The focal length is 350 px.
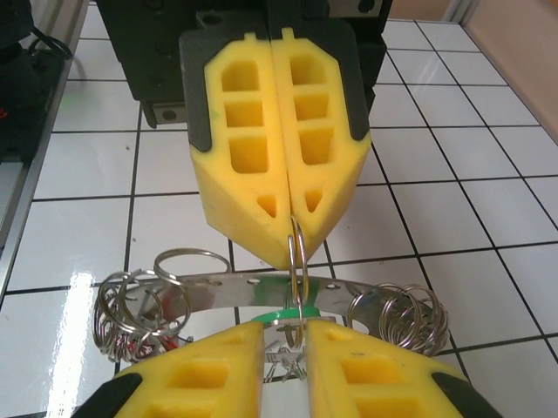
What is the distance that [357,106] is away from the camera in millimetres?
99

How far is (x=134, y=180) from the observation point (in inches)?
14.98

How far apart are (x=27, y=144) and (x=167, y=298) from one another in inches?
14.35

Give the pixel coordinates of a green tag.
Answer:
[292, 314]

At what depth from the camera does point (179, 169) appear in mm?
398

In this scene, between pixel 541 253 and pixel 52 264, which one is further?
pixel 541 253

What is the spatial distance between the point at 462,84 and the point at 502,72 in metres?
0.108

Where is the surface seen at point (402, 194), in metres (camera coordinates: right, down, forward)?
(0.151, -0.022, 0.420)

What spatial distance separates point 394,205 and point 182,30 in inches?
13.56

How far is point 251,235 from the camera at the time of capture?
3.79 inches

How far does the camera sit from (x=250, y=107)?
9.6cm

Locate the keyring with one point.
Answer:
(185, 306)

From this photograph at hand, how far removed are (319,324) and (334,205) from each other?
0.031 metres

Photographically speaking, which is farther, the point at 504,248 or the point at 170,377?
the point at 504,248

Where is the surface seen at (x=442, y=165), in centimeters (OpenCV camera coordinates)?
(21.9, -6.4, 45.8)

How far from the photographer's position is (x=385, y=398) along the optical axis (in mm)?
57

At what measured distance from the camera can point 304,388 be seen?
0.939 ft

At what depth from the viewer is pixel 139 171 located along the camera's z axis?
15.27 inches
